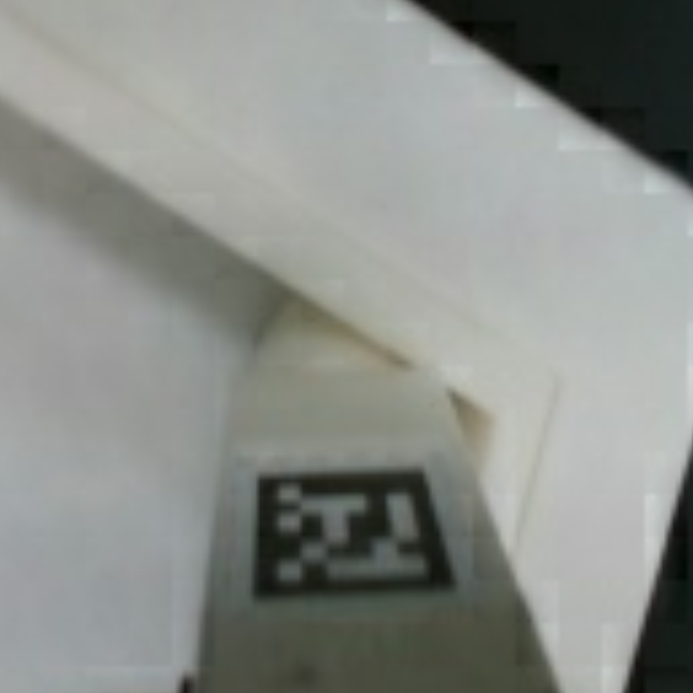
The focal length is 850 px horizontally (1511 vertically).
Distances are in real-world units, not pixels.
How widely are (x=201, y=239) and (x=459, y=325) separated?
5.0 cm

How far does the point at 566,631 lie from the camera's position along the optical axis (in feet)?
0.451

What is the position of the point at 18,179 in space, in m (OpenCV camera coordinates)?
(-0.058, -0.017, 0.149)

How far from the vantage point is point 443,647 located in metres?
0.073

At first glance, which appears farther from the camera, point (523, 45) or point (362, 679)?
point (523, 45)

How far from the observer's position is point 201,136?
12.3 cm

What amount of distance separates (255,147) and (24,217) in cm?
5.2

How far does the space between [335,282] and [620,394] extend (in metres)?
0.045

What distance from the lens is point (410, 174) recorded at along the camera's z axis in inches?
4.92

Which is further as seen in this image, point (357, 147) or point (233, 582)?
point (357, 147)

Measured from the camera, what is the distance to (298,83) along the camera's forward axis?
4.82 inches

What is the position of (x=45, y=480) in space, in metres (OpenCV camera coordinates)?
(-0.057, 0.014, 0.158)

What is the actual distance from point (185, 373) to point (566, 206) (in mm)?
70

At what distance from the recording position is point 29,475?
157 millimetres

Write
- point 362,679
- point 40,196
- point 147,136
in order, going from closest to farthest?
point 362,679, point 147,136, point 40,196

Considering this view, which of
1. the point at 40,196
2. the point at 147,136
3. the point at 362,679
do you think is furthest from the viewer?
the point at 40,196

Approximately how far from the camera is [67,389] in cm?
15.5

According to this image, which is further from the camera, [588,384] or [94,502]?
[94,502]

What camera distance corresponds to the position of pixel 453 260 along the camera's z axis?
0.127 m

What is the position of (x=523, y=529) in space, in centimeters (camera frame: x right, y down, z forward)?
(2.8, 1.6, 13.4)

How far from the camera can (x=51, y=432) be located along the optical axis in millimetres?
156

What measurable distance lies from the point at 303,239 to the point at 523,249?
33 millimetres
